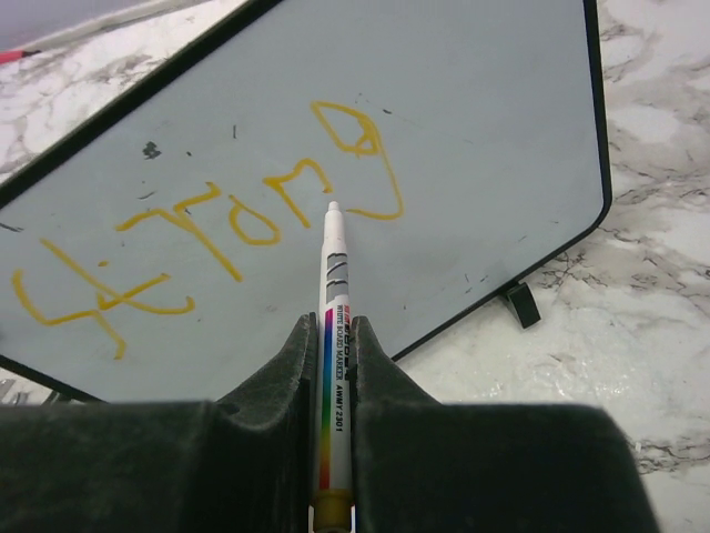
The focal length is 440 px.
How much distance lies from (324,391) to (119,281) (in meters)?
0.122

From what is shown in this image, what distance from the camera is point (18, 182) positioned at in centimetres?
14.9

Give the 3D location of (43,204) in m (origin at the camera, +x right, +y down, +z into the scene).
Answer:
(-0.114, -0.023, 0.155)

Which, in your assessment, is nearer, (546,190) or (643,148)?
(546,190)

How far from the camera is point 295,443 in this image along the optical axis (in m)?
0.077

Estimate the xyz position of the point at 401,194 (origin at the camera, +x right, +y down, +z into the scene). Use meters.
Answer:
(0.020, -0.035, 0.204)

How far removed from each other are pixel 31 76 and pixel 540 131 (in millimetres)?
703

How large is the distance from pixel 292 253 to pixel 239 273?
2.6 centimetres

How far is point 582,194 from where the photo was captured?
0.245m

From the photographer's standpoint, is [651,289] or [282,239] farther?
[651,289]

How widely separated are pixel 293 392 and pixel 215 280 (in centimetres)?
12.6

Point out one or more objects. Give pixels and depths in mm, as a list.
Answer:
- white marker (334,301): 142 mm
- whiteboard (466,100): 185 mm

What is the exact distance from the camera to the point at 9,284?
0.168 meters

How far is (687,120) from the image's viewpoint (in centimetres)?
30.0

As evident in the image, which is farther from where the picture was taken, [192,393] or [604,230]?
[604,230]

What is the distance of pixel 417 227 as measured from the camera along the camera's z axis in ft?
0.723

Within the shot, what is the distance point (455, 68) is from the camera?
0.572 ft

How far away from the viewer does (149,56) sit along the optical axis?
0.530m
